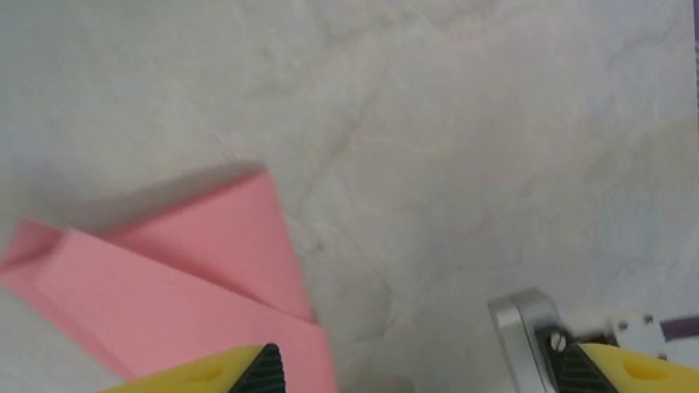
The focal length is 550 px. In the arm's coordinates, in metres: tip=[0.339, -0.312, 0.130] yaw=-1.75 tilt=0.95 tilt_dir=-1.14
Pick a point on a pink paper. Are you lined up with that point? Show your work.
Pink paper: pixel (159, 317)
Spot straight below the gripper: (145, 290)
Error right in the image ≈ 0.005 m
Error up in the image ≈ -0.008 m
Image right, in the arm's axes = (cos(yaw), sin(yaw)) = (cos(-1.75), sin(-1.75)) = (-0.178, -0.984)
Image up, in the arm's axes = (-sin(yaw), cos(yaw)) = (0.984, -0.178)
Move = error right · image right + error up · image up = 0.005 · (-0.178, -0.984) + (-0.008) · (0.984, -0.178) = (-0.009, -0.003) m
New position = tip + move = (0.339, -0.312) + (-0.009, -0.003) = (0.330, -0.315) m
Length of the move = √((-0.009)² + (-0.003)²) = 0.009 m
Lined up (within 0.02 m)? 0.009 < 0.02, so yes
